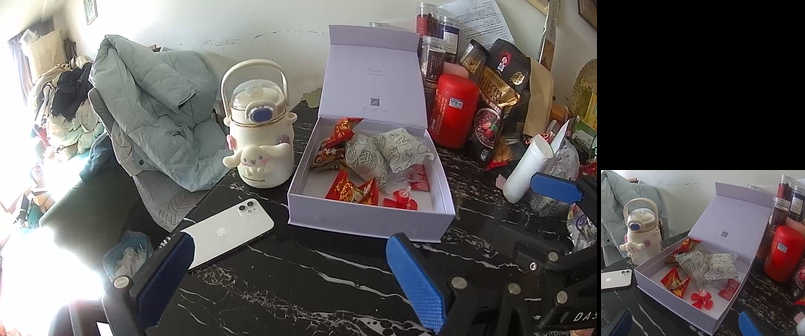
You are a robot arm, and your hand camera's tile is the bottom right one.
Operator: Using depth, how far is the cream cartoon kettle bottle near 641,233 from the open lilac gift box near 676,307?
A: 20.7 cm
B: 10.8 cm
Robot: A
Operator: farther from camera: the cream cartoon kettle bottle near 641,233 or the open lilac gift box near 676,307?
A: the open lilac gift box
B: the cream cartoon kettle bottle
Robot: B
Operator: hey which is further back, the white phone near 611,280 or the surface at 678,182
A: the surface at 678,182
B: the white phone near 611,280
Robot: A
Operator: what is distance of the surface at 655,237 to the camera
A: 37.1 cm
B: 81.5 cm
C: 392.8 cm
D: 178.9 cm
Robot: A
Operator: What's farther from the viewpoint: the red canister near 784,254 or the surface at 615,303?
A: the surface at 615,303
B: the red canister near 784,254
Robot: B
